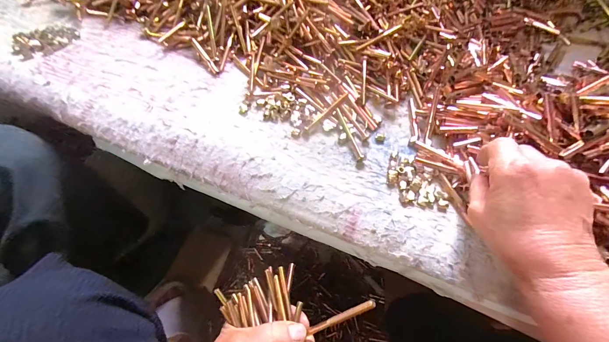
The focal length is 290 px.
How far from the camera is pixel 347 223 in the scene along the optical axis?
0.266m

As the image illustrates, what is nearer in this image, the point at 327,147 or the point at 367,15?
the point at 327,147

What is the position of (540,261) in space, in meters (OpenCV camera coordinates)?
(0.151, 0.058, 0.183)

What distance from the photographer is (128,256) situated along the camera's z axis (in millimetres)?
571

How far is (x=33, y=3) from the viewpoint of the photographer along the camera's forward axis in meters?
0.414

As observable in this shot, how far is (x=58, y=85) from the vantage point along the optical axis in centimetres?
32.1

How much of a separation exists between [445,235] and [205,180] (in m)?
0.237

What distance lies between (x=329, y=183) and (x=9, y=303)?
28.5cm

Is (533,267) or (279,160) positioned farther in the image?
(279,160)

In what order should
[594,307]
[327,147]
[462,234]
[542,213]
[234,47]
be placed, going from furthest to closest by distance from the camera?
[234,47] > [327,147] > [462,234] > [542,213] > [594,307]

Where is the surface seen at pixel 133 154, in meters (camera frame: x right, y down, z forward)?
(-0.179, -0.018, 0.298)

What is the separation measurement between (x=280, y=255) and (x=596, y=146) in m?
0.618

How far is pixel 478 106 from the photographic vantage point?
1.034ft

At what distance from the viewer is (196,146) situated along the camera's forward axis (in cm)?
29.3

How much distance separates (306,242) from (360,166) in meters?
0.506

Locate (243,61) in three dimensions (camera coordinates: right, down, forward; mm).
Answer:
(-80, -142, 372)

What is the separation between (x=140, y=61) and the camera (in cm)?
35.5

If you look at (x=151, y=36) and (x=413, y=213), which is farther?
(x=151, y=36)

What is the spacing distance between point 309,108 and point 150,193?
0.419 m

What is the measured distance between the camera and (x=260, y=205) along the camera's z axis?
27.7 cm

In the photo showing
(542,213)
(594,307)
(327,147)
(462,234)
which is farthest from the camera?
(327,147)

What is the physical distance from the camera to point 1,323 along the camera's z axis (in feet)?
0.733

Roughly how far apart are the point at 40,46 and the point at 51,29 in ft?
0.106
